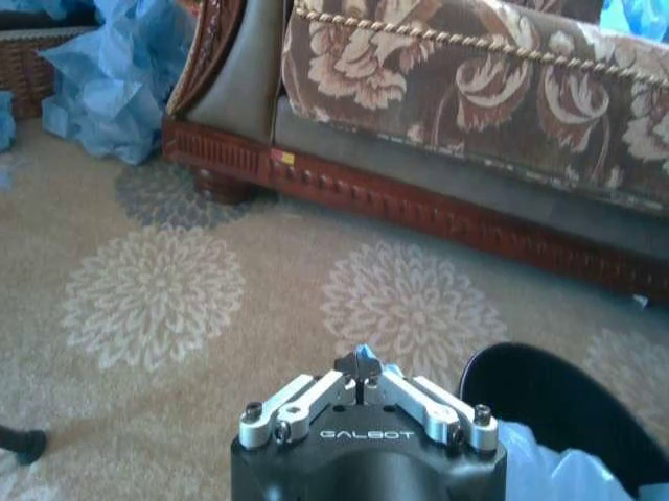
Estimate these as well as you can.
the depth at point (440, 377) in millimetres?
675 mm

distance camera point (9, 99)
(in millimetres)
903 mm

Distance from camera: which is greater, point (228, 177) or point (243, 73)?
point (228, 177)

Compare the depth of point (372, 124) and point (208, 413); which is closer to the camera?
point (208, 413)

Distance of point (8, 191) from the lens in millimetres?
764 mm

how far is point (208, 413) from point (372, 124) in real life
(in millimetres)
494 mm

